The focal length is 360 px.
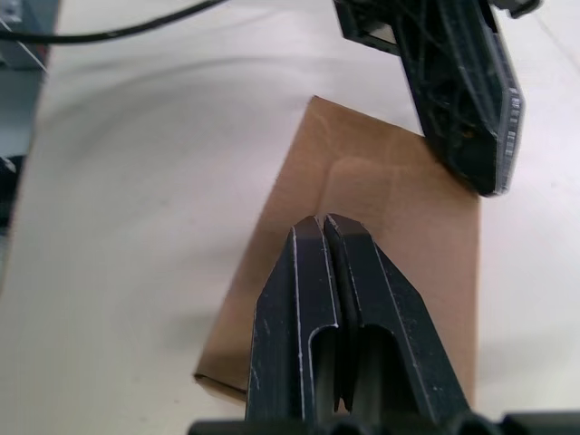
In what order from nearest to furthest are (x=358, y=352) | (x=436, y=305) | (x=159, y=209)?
(x=358, y=352) < (x=436, y=305) < (x=159, y=209)

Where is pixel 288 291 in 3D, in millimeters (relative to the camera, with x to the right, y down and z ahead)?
(0, 14, 67)

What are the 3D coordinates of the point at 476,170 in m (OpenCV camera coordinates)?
(0.061, -0.015, 0.117)

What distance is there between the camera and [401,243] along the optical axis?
108mm

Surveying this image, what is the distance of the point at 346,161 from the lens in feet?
0.390

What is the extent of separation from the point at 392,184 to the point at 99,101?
0.167 metres

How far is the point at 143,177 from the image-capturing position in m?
0.176

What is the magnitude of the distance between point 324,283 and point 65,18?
0.805 ft

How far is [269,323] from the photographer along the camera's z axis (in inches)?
2.43

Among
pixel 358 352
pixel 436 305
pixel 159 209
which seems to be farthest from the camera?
pixel 159 209

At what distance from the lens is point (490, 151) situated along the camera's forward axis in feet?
0.359

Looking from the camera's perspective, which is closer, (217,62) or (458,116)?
(458,116)

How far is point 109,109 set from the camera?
7.58 inches

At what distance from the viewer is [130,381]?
5.24 inches

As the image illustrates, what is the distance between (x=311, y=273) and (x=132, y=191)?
0.434 ft

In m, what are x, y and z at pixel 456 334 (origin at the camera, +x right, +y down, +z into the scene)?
(0.048, 0.034, 0.102)

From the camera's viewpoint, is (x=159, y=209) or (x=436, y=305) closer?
(x=436, y=305)

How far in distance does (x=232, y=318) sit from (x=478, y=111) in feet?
0.303

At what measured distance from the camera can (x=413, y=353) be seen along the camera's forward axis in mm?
56

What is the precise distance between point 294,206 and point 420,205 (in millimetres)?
41

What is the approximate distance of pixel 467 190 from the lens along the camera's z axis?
0.392ft

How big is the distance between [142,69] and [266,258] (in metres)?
0.165

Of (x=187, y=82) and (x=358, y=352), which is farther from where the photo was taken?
(x=187, y=82)
